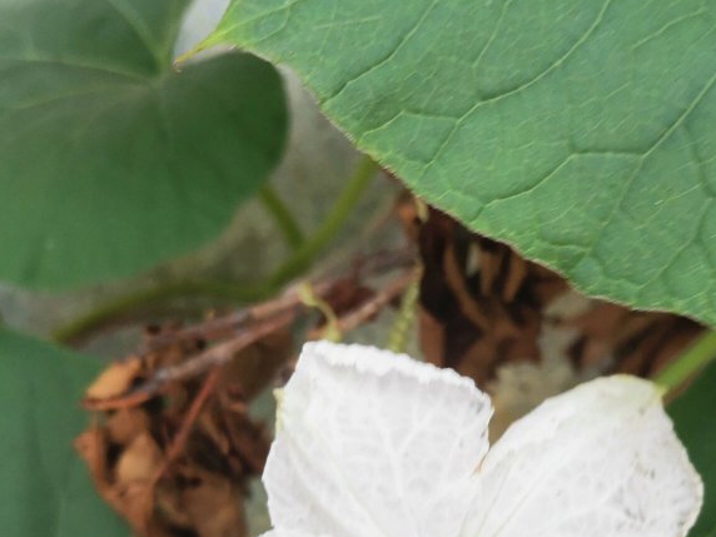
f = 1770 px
Depth reading at the brown twig at (x=264, y=324) (mm)?
Answer:
420 mm
How much distance separates the camera from the white flower petal at (x=586, y=490) (mm)?
Answer:
302 mm
